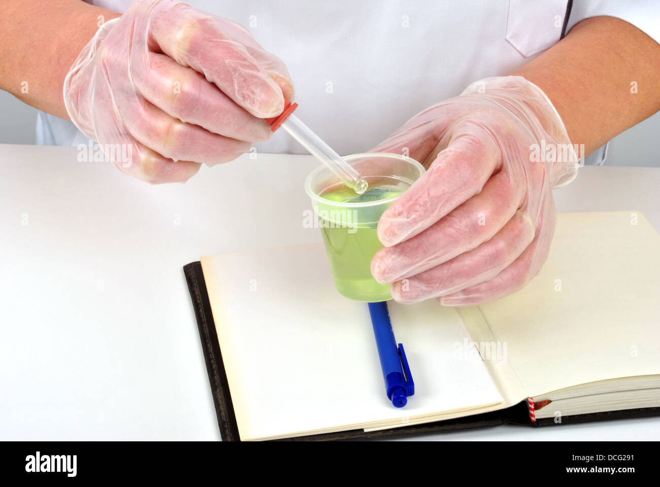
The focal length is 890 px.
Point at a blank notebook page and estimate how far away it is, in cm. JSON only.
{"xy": [328, 349], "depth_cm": 44.1}
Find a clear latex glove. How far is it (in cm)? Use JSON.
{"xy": [474, 195], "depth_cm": 44.0}
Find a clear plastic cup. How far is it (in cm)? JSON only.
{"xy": [358, 217], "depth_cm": 42.7}
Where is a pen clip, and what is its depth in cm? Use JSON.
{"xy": [406, 372], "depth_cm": 41.7}
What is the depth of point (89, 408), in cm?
41.7
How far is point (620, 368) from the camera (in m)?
0.420
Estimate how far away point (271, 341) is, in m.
0.447
